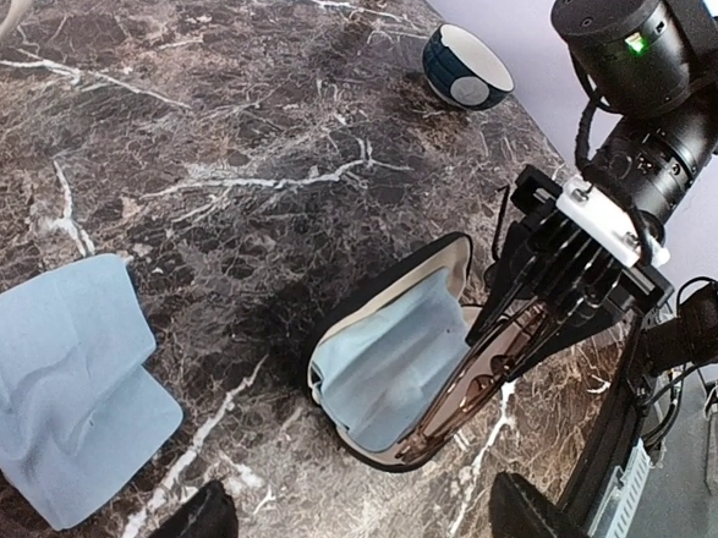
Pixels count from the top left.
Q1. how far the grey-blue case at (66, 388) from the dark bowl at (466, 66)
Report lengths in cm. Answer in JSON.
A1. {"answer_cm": 43.5}

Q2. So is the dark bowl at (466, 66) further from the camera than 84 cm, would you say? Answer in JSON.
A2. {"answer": false}

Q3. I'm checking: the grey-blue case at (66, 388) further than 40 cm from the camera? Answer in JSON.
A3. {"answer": false}

